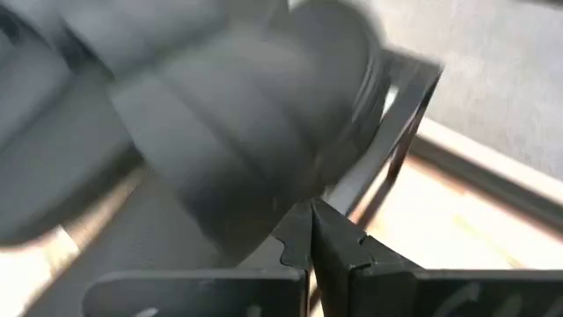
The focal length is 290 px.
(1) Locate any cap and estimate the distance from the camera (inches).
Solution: no cap in view
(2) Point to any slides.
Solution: (x=220, y=132)
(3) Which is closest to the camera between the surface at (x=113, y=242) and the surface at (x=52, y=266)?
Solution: surface at (x=113, y=242)
